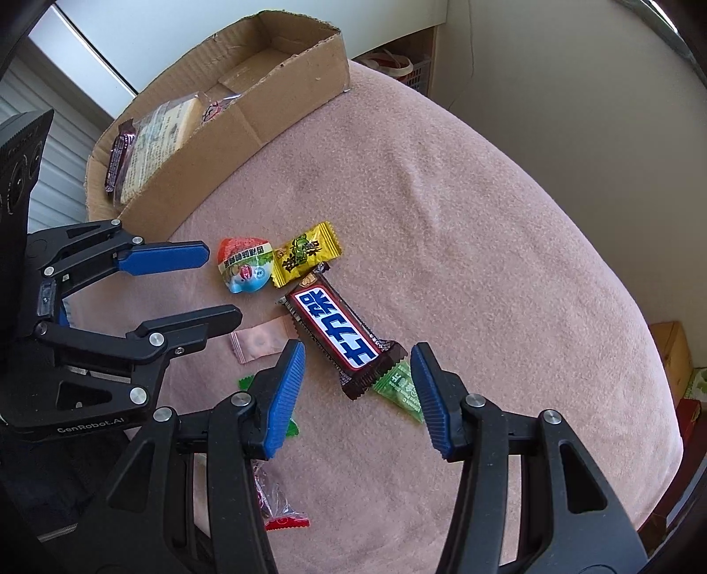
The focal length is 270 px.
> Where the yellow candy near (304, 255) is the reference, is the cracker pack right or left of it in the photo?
left
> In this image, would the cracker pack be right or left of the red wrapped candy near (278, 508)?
left
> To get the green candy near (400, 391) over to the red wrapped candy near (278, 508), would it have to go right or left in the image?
left
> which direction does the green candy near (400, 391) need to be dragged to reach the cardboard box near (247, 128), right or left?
left
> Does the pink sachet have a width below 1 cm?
no
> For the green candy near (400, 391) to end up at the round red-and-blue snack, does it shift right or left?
left
